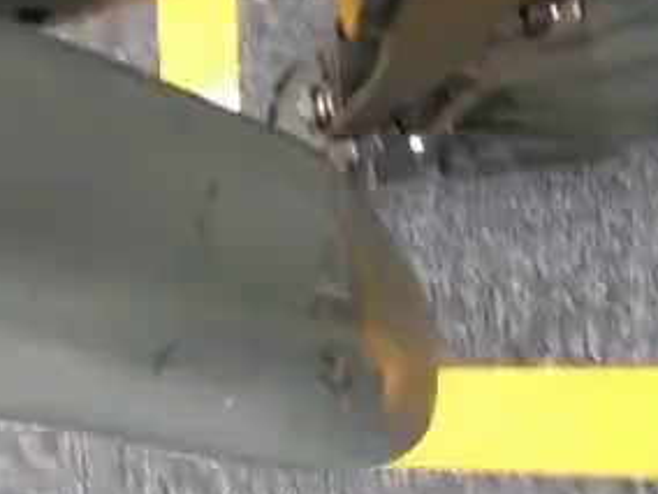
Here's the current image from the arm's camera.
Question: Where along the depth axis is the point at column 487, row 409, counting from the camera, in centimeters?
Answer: 63cm

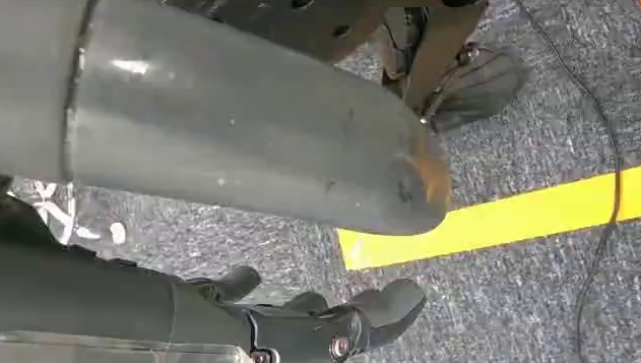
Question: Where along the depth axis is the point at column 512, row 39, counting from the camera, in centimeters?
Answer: 61cm

